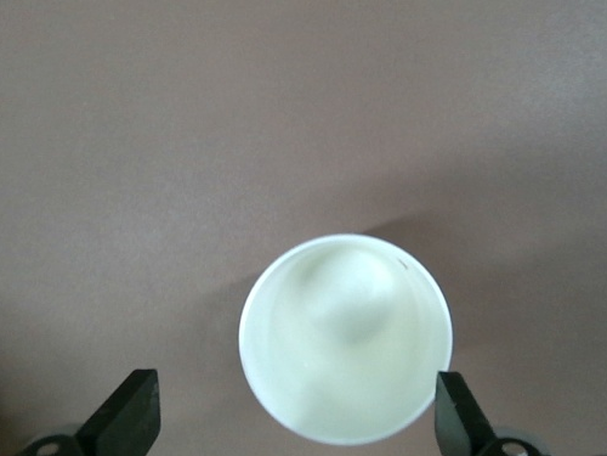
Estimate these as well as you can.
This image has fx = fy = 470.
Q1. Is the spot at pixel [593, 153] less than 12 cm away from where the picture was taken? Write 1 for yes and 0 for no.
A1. 0

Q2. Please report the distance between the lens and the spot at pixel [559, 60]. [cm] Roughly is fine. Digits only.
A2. 24

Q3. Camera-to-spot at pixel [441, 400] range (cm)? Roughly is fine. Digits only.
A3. 14

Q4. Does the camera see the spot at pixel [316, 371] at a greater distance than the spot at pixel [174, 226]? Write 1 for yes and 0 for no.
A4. 0

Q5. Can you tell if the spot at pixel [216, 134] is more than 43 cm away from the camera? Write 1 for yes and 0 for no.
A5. 0

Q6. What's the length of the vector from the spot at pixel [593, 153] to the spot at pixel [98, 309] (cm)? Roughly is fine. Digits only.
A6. 28

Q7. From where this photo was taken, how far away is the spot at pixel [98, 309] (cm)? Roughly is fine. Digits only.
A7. 26

